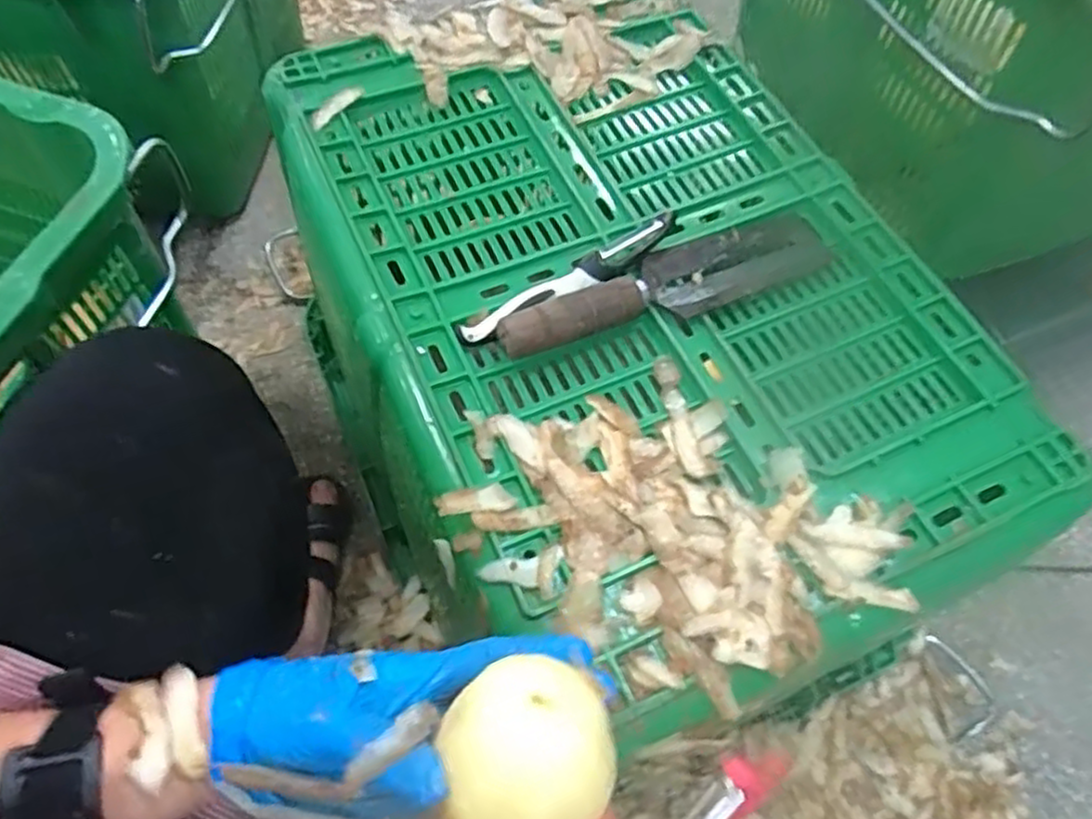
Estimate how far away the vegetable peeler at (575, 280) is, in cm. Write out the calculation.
Edge pixels: (461, 342), (675, 224)
Actual size ~ 16.8 cm
Size in pixels = sqrt((675 - 461)**2 + (342 - 224)**2) = 244 px
Focal length ~ 730 px
Depth = focal length * actual size / size in pixels = 730 * 16.8 / 244 = 50.3 cm
